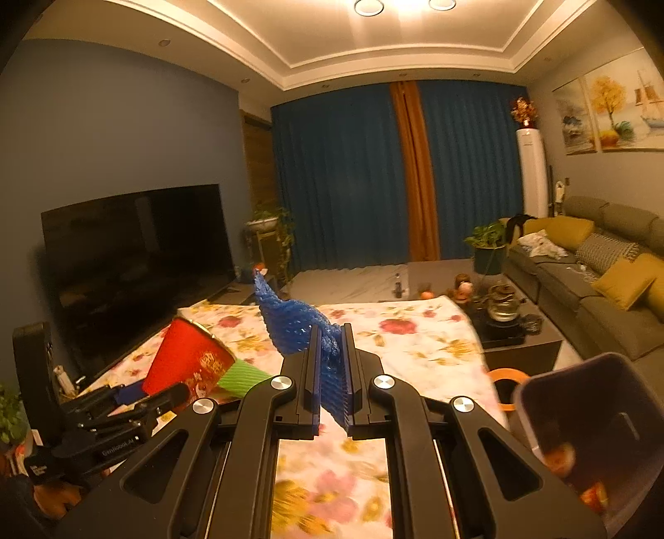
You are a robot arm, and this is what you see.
1. Camera-wise, point <320, 206> or the TV at pixel <137, 257>, which is closer?
the TV at pixel <137, 257>
2. Camera-wise, the dark tea table at pixel <506, 324> or point <287, 462>, which is closer?
point <287, 462>
3. Camera-wise, point <326, 252> or point <137, 172>, which is closer?
point <137, 172>
4. Camera-wise, point <135, 227> or point <521, 168>, which is closer?
point <135, 227>
5. The dark tea table at pixel <506, 324> to point <320, 206>, how far? (Unit: m) No need to be exact.
2.75 m
